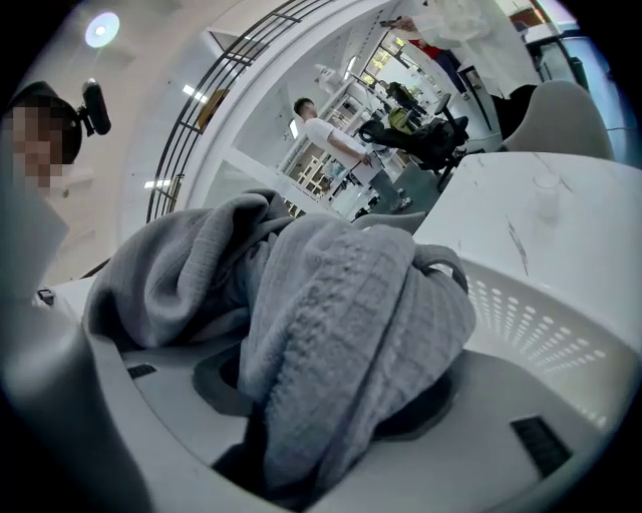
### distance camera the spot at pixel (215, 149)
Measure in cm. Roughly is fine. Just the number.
174

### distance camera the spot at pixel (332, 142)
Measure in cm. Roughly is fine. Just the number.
128

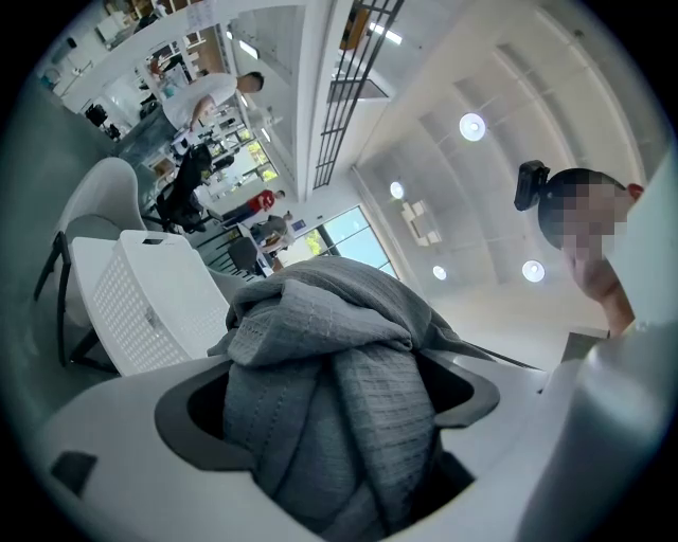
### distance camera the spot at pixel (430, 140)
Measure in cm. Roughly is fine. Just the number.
339

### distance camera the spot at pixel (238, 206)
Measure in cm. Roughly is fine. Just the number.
329

